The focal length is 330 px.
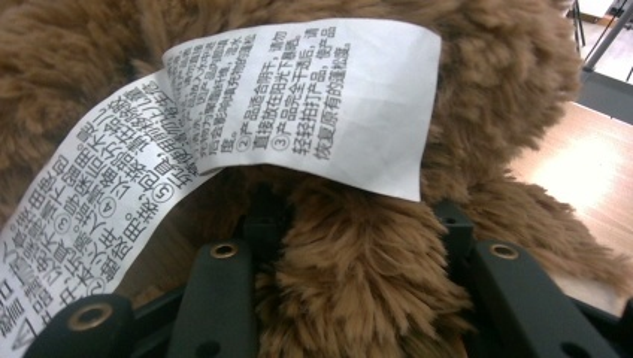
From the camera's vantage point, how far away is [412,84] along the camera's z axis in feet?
0.241

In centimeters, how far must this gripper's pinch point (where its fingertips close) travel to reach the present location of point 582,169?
25.5

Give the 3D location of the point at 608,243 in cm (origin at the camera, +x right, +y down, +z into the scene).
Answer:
(17.7, 4.0, 19.5)

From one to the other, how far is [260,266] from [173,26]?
3.57 inches

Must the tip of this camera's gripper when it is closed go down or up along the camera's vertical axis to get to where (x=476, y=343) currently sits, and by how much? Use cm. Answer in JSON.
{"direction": "down", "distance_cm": 2.6}

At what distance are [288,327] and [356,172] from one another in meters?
0.035

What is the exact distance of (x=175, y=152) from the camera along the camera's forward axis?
0.096 m

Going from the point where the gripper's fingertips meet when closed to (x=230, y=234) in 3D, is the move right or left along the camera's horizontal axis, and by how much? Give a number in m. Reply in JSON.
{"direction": "left", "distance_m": 0.034}

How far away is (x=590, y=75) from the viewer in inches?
56.26

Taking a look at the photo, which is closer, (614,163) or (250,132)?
(250,132)

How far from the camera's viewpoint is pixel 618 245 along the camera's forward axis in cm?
19.5

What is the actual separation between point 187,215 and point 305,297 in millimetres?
46

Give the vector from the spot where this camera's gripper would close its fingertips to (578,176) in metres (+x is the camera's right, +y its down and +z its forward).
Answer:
(0.195, -0.008, 0.137)

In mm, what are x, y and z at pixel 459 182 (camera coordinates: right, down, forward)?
(38, 1, 86)

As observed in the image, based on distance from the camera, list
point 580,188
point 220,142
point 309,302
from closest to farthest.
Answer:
1. point 309,302
2. point 220,142
3. point 580,188

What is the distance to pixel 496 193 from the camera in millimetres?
101

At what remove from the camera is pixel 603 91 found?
1381mm

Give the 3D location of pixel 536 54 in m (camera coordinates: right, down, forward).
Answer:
(0.054, -0.030, 0.078)

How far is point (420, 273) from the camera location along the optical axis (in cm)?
6.6

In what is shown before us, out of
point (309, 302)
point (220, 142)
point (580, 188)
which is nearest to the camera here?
point (309, 302)

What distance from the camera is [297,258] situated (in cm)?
7.1

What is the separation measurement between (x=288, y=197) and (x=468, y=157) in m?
0.048

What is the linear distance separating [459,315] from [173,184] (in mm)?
84

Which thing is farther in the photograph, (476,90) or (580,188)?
(580,188)

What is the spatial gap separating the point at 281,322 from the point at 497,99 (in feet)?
0.240

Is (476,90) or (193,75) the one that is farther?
(193,75)

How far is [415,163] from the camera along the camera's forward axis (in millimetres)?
76
